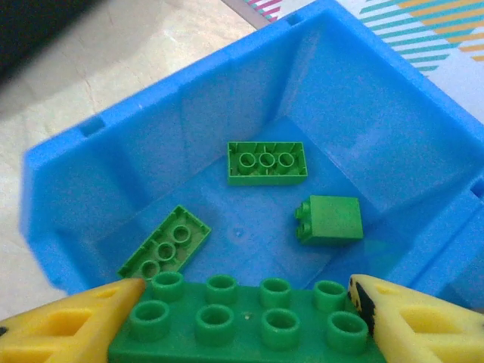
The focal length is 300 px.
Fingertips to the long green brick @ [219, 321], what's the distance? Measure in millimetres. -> 23 mm
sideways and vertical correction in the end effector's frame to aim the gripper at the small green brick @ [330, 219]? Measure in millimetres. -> Right: 65 mm; down: 48 mm
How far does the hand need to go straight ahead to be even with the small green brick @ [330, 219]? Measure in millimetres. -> 115 mm
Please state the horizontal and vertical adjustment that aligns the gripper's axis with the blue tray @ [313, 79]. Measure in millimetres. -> Right: 56 mm; up: 42 mm
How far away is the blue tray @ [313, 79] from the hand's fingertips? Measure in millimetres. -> 189 mm
